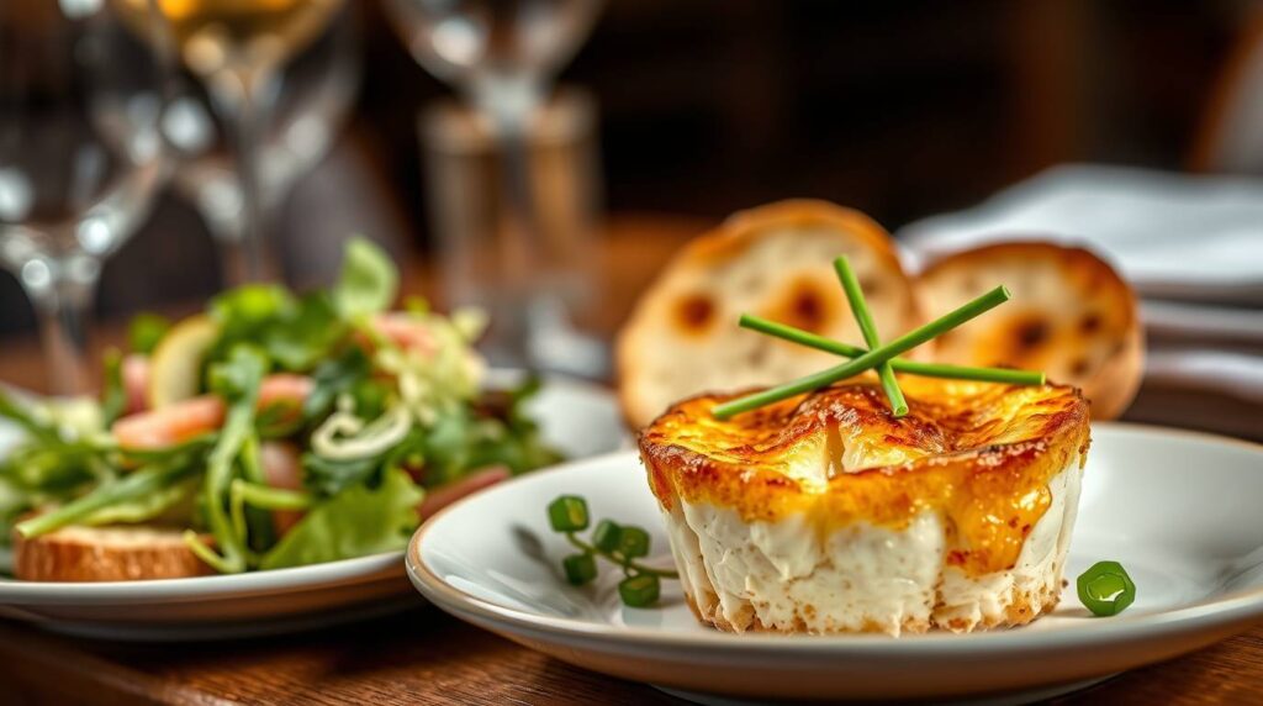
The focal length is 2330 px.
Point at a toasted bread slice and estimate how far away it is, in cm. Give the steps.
Position in the image: (755, 284)
Opposite edges: (619, 368), (889, 238)
Size in pixels = √((889 − 619)² + (368 − 238)²) = 300 px
True size ≈ 7.2 cm
Depth = focal length × true size / size in pixels = 2330 × 7.2 / 300 = 55.9 cm
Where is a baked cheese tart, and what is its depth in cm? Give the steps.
Position in the image: (875, 505)
Opposite edges: (666, 517), (1074, 498)
Size in pixels = √((1074 − 666)² + (517 − 498)²) = 408 px
True size ≈ 7.0 cm
Depth = focal length × true size / size in pixels = 2330 × 7.0 / 408 = 40.0 cm
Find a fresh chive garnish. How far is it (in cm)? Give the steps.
Position in the image: (868, 357)
Opposite edges: (717, 417), (1009, 295)
Size in pixels = √((1009 − 717)² + (417 − 295)²) = 316 px
True size ≈ 5.9 cm
Depth = focal length × true size / size in pixels = 2330 × 5.9 / 316 = 43.5 cm
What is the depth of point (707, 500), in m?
0.401
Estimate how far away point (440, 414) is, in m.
0.541
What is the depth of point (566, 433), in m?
0.594
